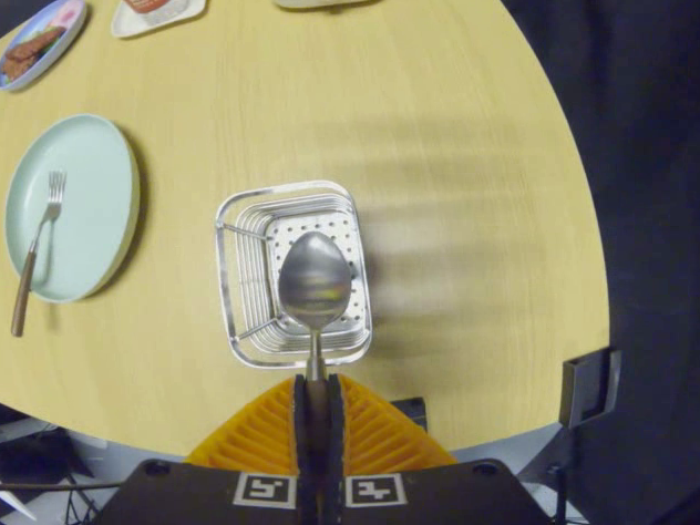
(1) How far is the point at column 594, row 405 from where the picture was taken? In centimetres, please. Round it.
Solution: Roughly 25 centimetres.
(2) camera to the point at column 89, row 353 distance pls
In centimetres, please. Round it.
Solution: Estimated at 28 centimetres.
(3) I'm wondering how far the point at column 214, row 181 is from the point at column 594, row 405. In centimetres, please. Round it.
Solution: I get 43 centimetres.
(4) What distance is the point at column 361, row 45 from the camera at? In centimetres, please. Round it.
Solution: 29 centimetres.
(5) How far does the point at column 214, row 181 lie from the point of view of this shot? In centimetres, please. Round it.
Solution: It's 28 centimetres away.
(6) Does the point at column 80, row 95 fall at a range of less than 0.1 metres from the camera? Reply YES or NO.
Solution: NO
